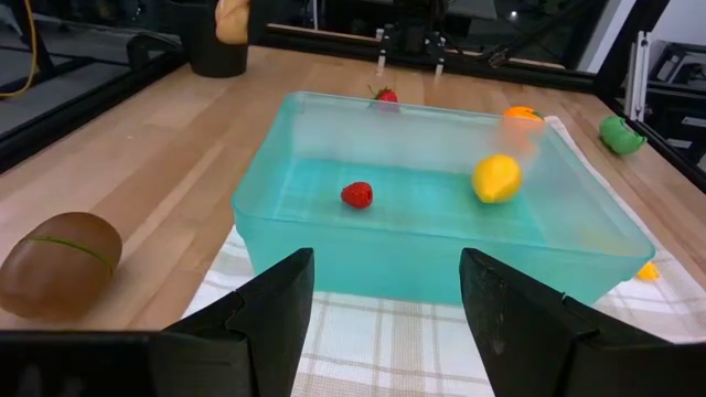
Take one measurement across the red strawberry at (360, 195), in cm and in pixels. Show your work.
Actual span ≈ 2.7 cm
Opposite edges: (341, 195), (372, 195)
Apparent span = 372 − 341 = 31 px
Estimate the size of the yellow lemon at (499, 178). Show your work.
Actual span ≈ 4.4 cm
Opposite edges: (471, 178), (521, 178)
Apparent span = 521 − 471 = 50 px
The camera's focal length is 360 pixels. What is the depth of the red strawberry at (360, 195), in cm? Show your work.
Distance = focal length × actual span / apparent span = 360 × 2.7 / 31 = 31.4 cm
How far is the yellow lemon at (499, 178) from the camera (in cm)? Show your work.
Distance = focal length × actual span / apparent span = 360 × 4.4 / 50 = 31.7 cm
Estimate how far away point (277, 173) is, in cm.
30.4
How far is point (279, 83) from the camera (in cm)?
54.5
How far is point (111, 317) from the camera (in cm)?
21.4
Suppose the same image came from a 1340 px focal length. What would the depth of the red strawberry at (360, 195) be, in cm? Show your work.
Distance = focal length × actual span / apparent span = 1340 × 2.7 / 31 = 116.7 cm
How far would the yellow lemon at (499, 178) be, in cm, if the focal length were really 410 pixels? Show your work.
Distance = focal length × actual span / apparent span = 410 × 4.4 / 50 = 36.1 cm
